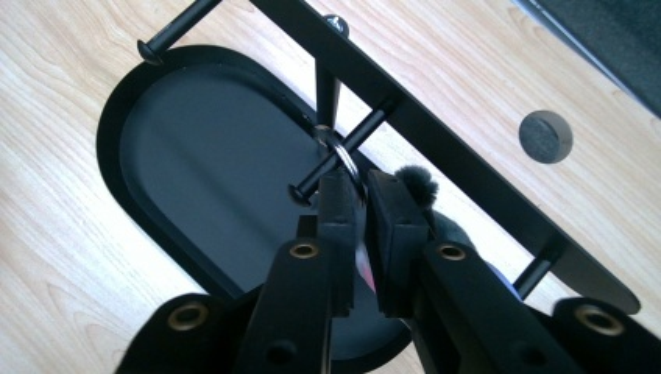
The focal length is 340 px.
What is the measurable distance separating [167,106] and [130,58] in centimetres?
5.9

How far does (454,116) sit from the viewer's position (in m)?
0.302

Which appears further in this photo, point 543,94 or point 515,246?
point 543,94

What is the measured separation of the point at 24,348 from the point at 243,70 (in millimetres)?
278

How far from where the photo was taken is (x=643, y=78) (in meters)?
1.058

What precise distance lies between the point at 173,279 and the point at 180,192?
7.1 centimetres

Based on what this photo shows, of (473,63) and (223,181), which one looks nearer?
(223,181)

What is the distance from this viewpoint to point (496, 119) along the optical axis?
0.303 metres

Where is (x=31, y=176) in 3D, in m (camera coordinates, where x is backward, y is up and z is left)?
(-0.279, 0.008, 0.247)

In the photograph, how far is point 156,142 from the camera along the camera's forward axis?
11.23 inches

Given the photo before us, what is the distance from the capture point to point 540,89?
309 mm

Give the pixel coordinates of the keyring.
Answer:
(340, 156)

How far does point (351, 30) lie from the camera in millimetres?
309

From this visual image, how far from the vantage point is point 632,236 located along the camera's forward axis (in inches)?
11.51

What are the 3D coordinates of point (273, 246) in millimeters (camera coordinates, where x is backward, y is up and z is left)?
(-278, -49, 46)

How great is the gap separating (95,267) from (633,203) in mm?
460

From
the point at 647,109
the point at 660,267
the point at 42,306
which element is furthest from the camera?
the point at 647,109

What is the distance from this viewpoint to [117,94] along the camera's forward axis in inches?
10.31
